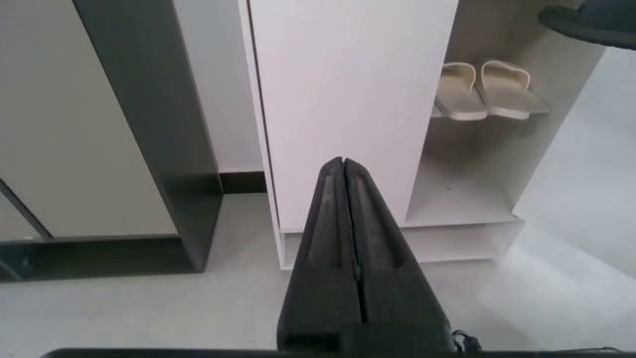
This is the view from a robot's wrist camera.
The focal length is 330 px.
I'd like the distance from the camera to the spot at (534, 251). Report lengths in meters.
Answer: 0.586 m.
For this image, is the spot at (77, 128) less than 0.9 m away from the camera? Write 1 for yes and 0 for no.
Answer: 1
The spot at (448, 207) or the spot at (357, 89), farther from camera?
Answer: The spot at (448, 207).
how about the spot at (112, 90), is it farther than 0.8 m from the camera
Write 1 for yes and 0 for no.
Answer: 0
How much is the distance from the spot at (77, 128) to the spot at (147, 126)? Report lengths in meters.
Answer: 0.070 m.
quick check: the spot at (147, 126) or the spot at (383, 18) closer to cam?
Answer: The spot at (383, 18).
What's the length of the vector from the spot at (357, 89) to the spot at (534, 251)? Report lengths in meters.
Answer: 0.482 m.
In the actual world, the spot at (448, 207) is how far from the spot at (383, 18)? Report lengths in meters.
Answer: 0.328 m.
